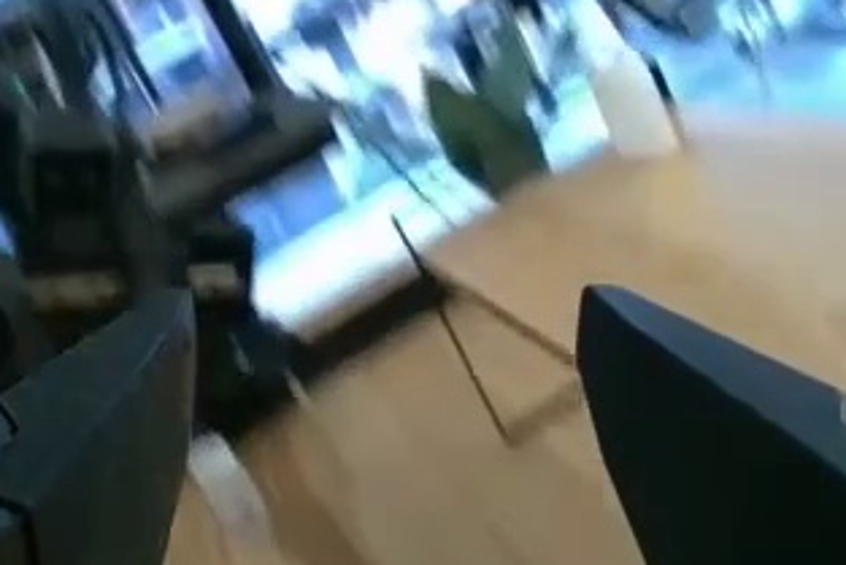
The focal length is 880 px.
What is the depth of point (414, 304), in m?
0.815
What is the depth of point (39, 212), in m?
0.430
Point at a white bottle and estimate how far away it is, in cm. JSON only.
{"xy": [628, 93], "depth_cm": 49.2}
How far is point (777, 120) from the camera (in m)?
0.467
